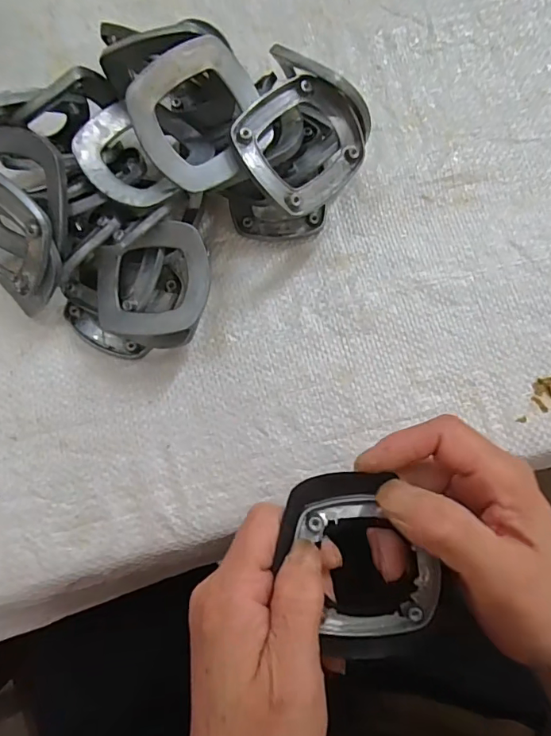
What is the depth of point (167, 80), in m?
0.22
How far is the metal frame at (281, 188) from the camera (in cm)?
23.1
